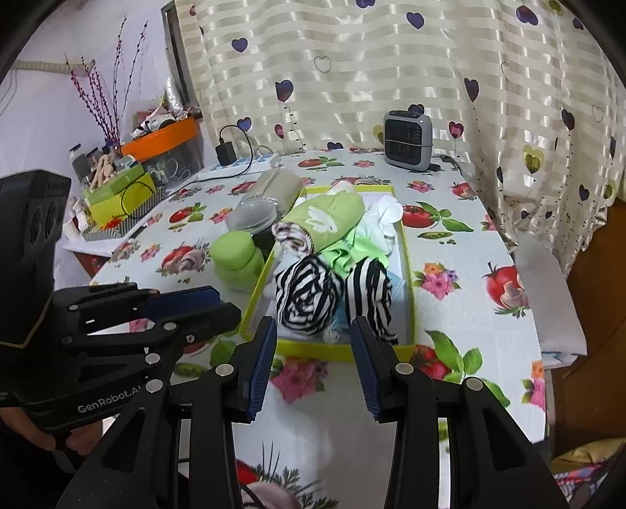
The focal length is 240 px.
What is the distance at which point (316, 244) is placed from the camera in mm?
223

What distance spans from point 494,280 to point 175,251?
1.618 ft

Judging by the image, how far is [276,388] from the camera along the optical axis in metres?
0.191

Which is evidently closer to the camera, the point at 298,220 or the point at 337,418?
the point at 337,418

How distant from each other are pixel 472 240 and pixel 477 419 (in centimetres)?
31.0

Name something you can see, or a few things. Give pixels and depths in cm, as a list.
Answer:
- yellow-green tray [409,282]: 21.8 cm
- green-lidded jar [238,262]: 25.2 cm
- black-and-white striped roll [303,295]: 20.4 cm
- small grey heater [407,143]: 44.7 cm

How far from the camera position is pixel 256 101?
583mm

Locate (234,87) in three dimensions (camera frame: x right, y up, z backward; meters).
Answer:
(-0.230, 0.522, -0.551)

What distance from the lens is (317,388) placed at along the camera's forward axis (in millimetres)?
186

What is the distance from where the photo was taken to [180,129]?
1.990 feet

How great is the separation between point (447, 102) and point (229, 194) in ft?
2.015

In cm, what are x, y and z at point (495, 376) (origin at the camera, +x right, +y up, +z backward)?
(16.7, -10.3, -15.3)

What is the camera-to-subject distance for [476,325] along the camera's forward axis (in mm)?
196

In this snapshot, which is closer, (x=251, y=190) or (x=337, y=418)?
(x=337, y=418)

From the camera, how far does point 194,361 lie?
0.718ft

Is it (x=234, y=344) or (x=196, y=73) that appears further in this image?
(x=196, y=73)

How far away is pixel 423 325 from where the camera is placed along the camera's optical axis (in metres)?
0.212

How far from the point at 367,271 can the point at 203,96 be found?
0.789 m
